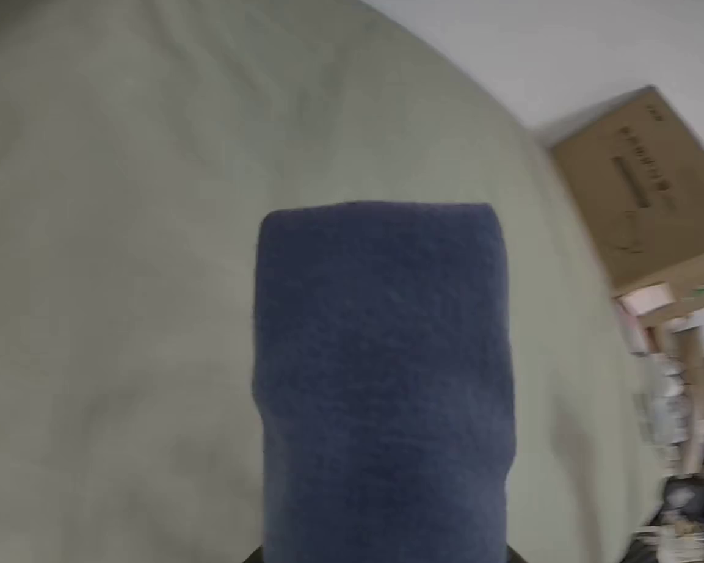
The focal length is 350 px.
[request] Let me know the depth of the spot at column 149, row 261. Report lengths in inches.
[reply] It's about 7 inches away.
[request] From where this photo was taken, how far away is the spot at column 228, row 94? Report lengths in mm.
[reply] Estimated at 276 millimeters.
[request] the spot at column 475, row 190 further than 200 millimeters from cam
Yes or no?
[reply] yes
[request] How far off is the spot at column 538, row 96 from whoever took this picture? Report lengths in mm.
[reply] 928 millimeters.
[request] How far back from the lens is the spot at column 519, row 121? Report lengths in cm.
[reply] I'd say 101 centimeters.
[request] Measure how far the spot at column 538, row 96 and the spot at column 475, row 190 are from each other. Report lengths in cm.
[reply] My estimate is 79 centimeters.
